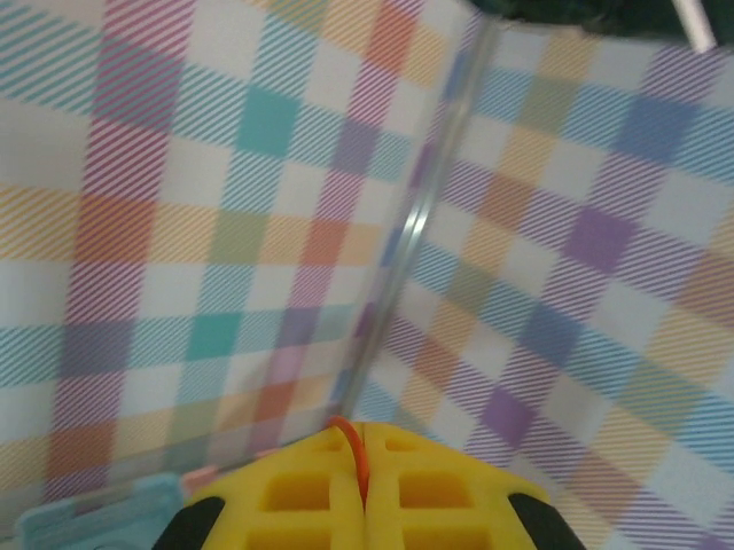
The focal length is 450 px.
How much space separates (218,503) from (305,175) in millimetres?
687

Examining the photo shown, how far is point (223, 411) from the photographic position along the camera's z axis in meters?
0.83

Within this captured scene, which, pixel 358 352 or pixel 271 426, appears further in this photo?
pixel 358 352

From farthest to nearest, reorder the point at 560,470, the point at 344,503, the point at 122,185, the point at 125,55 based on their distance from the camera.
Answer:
the point at 560,470 > the point at 122,185 > the point at 125,55 > the point at 344,503

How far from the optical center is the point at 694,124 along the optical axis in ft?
2.03

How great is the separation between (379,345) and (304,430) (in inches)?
10.33

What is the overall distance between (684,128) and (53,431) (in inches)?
38.65

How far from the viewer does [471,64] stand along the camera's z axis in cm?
83.6

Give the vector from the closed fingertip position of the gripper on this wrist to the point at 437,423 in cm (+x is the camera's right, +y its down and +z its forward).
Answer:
(15.7, 26.6, 82.8)

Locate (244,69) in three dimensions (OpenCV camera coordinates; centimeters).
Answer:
(-14.9, -26.7, 57.7)

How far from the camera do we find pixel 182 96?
54.3cm

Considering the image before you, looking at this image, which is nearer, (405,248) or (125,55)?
(125,55)

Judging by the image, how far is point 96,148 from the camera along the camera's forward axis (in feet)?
1.66

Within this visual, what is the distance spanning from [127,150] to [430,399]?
708 millimetres

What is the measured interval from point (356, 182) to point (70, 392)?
54.1 centimetres

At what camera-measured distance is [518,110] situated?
793 millimetres

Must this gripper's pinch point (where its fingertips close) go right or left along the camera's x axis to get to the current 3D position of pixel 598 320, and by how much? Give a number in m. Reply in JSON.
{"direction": "right", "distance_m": 0.375}

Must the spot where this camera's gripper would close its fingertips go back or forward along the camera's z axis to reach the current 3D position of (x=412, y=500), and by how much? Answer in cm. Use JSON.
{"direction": "back", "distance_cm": 2.0}

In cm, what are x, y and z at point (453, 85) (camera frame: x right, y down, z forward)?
(17.7, -36.4, 85.2)

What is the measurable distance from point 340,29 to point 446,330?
1.872 ft

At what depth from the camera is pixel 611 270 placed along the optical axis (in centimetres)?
69.4

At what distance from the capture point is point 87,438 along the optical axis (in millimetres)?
665

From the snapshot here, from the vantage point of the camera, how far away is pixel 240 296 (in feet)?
2.42

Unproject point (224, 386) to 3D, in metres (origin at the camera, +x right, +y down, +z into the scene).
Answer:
(-0.244, 0.198, 0.805)

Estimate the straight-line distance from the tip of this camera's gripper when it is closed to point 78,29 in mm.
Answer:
538

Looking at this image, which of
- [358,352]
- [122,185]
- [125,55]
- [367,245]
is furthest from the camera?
[358,352]
